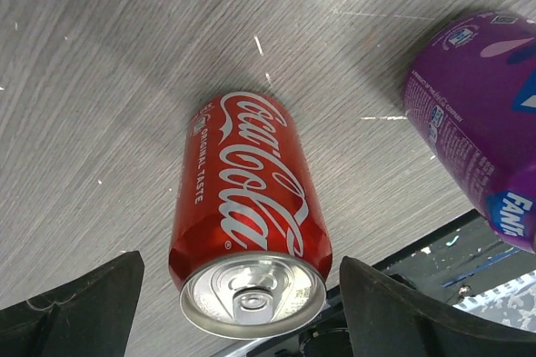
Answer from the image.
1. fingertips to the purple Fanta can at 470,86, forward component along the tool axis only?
5.0 cm.
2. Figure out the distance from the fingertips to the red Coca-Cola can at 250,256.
3.6 cm.
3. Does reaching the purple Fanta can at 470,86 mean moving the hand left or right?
Right.
